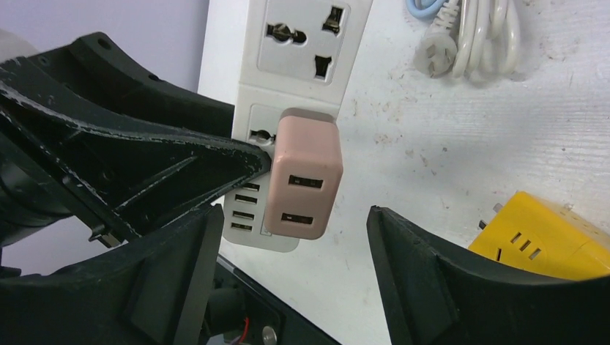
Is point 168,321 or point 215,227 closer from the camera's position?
point 168,321

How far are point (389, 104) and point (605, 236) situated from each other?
19.5cm

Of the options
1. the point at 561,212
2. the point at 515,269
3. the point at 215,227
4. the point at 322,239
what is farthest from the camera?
the point at 322,239

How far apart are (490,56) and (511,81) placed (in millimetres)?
28

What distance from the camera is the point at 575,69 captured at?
8.52 inches

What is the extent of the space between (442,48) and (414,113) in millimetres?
62

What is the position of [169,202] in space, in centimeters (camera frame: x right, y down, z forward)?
(-7.3, 1.6, 16.9)

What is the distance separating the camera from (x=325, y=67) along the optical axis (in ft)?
0.46

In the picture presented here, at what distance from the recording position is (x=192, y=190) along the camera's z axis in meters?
0.17

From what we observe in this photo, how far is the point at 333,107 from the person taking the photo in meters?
0.15

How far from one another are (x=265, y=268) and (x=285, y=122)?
35.5 centimetres

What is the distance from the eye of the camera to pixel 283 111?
0.15 m

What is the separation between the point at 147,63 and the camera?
0.62 metres

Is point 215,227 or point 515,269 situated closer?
point 515,269

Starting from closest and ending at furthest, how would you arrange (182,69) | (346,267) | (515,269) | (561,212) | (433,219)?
1. (515,269)
2. (561,212)
3. (433,219)
4. (346,267)
5. (182,69)

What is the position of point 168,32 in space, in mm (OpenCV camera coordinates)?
(-276, -282, 632)

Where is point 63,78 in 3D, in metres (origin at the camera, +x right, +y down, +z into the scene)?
(-0.127, -0.049, 0.163)

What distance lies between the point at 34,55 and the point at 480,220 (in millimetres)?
307

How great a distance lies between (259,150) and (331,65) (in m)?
0.05

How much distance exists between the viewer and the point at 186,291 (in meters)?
0.11

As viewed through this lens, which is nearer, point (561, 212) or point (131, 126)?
point (131, 126)

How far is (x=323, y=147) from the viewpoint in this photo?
13.2 cm

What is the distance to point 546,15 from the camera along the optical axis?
0.754 feet
